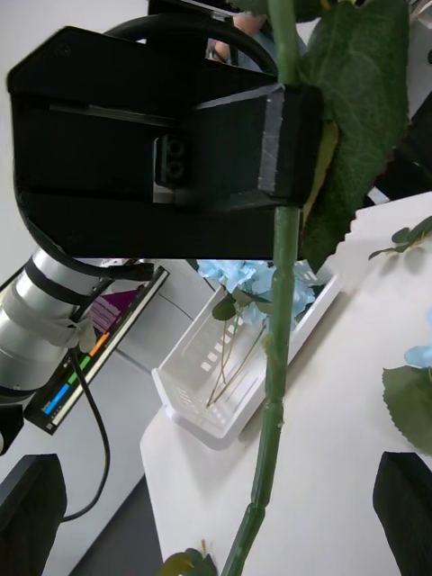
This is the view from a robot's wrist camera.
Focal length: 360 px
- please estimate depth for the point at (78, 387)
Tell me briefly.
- Close to 178.5 cm.
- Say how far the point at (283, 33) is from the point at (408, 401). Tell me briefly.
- Roughly 36.7 cm in a straight line.
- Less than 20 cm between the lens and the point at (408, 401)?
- Nope
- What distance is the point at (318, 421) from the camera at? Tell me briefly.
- 45.7 cm.
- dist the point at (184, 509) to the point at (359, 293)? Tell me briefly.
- About 44.7 cm, straight-line.
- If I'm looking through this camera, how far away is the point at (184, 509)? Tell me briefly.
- Approximately 56.5 cm.
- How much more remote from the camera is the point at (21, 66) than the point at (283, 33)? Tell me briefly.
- 3.1 cm.
